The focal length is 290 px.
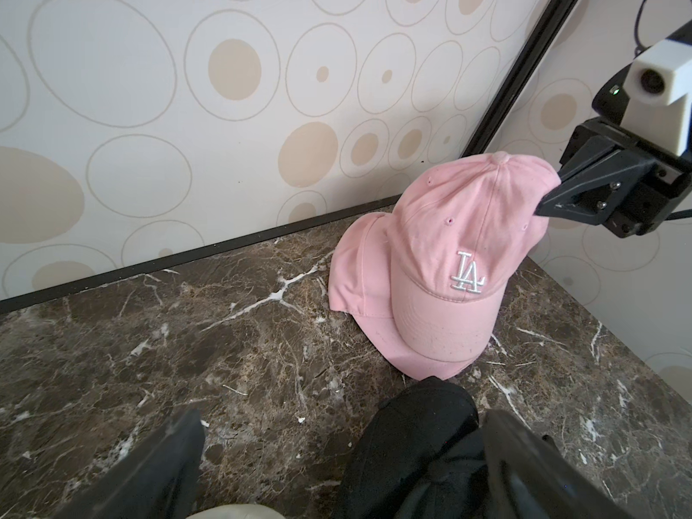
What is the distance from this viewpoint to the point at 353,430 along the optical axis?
31.9 centimetres

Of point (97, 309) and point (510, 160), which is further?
point (97, 309)

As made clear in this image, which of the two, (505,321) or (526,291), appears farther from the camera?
(526,291)

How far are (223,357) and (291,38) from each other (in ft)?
1.138

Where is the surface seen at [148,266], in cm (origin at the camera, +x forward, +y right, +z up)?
(38.7, -26.7, -0.9)

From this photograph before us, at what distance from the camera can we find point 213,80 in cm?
31.0

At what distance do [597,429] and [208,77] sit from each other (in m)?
0.630

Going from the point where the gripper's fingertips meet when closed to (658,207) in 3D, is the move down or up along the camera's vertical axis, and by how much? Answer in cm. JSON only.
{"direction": "up", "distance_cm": 9.2}

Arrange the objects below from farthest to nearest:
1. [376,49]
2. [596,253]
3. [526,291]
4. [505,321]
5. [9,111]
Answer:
[596,253], [526,291], [505,321], [376,49], [9,111]

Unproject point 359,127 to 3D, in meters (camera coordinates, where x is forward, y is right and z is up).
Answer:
(0.473, 0.021, 0.200)

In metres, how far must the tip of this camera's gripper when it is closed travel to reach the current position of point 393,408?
0.217

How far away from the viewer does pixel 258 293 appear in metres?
0.394

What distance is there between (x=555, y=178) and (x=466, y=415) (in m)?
0.222

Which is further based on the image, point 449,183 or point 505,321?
point 505,321

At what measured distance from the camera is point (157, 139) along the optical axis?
319 mm

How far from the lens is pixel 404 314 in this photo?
0.350m

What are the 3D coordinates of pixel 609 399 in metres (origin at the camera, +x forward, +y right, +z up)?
(0.431, 0.384, -0.192)

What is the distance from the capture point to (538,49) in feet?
1.767

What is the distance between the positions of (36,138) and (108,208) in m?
0.091

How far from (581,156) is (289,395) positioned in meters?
0.365

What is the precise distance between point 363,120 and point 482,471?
443 mm

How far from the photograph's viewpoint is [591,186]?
0.255 meters

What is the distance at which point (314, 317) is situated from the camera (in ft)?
1.291

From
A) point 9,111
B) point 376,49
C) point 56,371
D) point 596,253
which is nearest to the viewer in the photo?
point 9,111

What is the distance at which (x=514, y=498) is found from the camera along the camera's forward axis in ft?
0.267

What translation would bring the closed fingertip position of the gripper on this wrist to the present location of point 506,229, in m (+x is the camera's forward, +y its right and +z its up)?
(0.176, 0.149, 0.076)

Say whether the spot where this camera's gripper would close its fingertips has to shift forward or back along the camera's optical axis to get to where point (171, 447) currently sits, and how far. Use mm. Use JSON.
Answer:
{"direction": "back", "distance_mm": 17}
